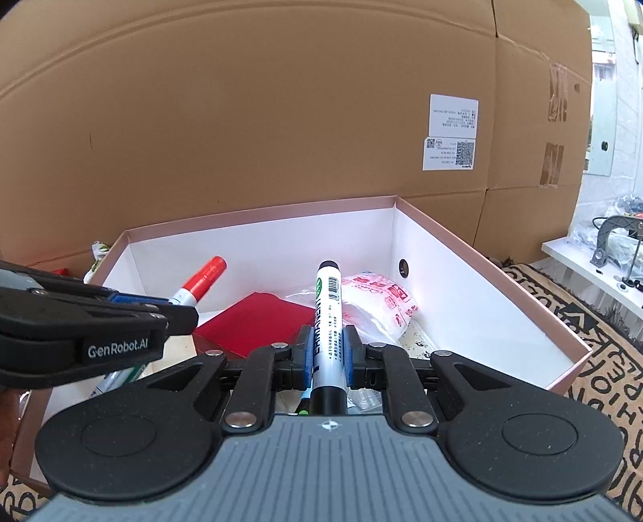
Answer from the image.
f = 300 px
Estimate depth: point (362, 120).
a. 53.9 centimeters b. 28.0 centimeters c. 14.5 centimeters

b

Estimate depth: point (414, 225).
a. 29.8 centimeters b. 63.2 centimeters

a

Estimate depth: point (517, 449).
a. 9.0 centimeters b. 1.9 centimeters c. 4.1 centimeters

c

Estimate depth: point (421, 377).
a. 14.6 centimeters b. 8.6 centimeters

b

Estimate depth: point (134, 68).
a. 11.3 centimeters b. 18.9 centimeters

b

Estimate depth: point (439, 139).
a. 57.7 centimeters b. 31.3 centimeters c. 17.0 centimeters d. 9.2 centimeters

b

